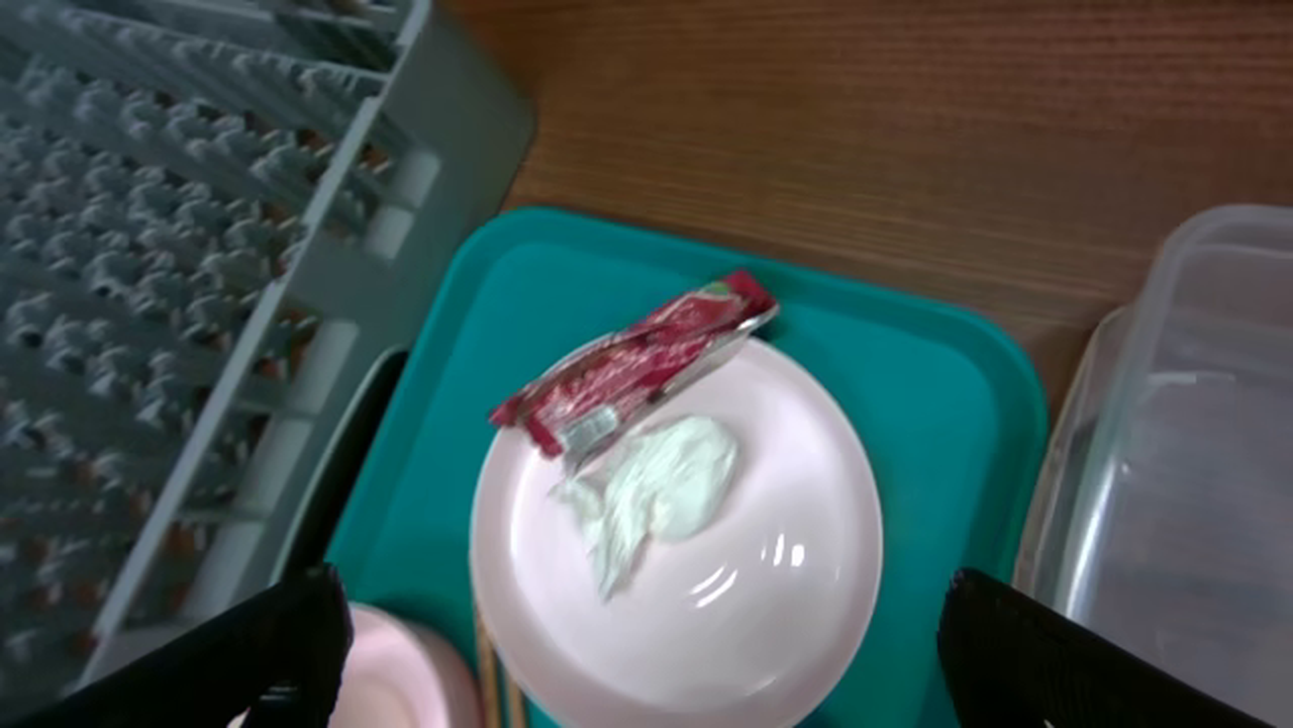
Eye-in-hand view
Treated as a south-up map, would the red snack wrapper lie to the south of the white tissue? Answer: yes
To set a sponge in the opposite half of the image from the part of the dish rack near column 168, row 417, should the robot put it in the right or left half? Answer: right
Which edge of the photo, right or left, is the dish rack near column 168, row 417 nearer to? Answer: left
